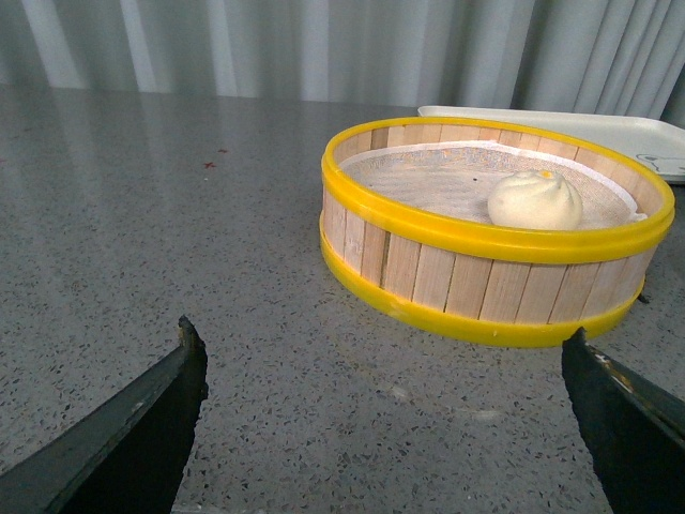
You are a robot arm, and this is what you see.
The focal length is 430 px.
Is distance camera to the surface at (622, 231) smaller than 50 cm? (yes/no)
Yes
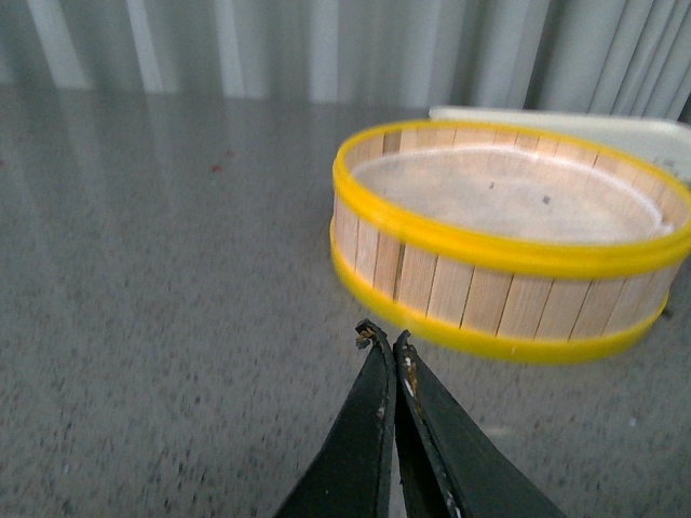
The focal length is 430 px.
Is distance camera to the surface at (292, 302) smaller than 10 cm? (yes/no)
No
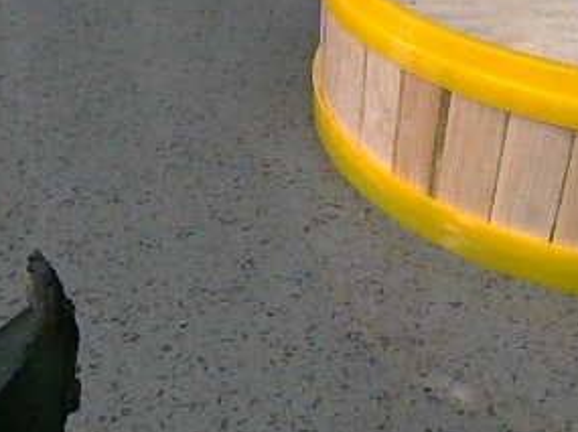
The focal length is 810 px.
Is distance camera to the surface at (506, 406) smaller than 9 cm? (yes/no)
No
